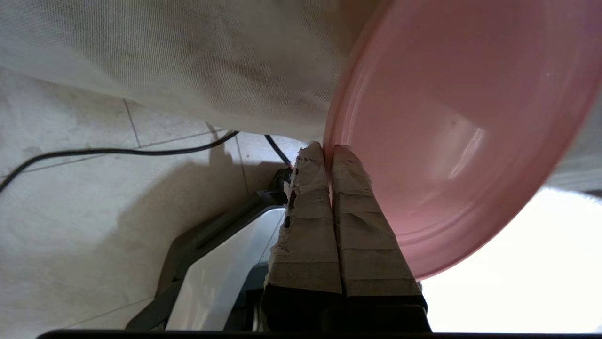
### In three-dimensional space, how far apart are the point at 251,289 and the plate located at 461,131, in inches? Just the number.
15.7

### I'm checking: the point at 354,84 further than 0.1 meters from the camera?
Yes.

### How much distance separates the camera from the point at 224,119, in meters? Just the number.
0.189

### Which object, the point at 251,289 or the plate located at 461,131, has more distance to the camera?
point at 251,289

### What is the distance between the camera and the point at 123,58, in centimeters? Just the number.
14.2

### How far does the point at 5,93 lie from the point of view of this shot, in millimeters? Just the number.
470

